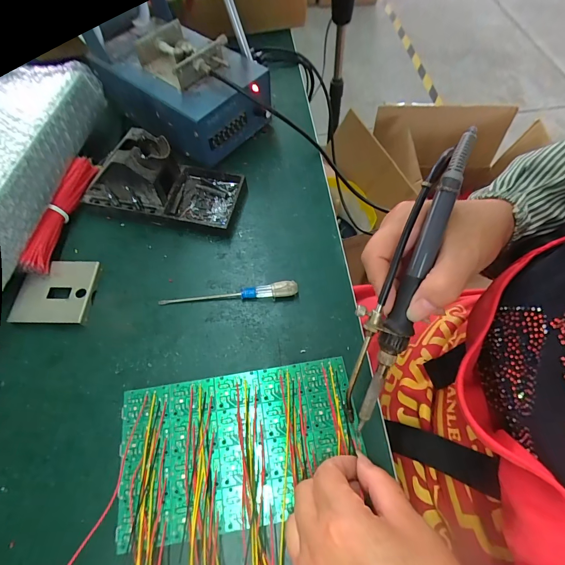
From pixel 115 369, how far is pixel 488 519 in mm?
297

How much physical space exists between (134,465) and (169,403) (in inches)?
1.80

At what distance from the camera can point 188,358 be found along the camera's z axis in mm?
285

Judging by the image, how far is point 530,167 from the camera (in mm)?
245

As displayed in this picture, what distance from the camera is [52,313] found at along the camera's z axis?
0.294 m

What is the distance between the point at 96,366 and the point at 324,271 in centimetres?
22.2

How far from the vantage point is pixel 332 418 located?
250 millimetres

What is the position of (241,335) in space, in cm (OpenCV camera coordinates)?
(-3.7, 4.8, 29.5)

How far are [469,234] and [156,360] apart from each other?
25.9 cm

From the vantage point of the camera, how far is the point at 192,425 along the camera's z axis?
9.78 inches

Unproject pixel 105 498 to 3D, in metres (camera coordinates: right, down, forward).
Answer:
(-0.127, 0.155, 0.237)

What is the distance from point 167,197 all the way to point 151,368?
176 mm

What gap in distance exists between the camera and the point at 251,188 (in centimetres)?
37.6

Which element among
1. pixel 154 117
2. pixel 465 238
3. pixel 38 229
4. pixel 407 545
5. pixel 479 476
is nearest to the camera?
pixel 407 545

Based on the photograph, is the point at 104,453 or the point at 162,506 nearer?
the point at 162,506

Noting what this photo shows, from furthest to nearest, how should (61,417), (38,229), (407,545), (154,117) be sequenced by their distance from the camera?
(154,117) → (38,229) → (61,417) → (407,545)

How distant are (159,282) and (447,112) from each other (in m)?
1.064

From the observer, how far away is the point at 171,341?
0.292 meters

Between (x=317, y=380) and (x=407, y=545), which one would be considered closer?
(x=407, y=545)

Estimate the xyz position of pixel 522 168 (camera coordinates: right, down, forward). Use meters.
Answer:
(0.179, -0.085, 0.247)

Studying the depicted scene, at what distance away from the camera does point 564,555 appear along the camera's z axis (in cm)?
14.6

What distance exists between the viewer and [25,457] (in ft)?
0.822

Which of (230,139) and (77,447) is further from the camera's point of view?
(230,139)
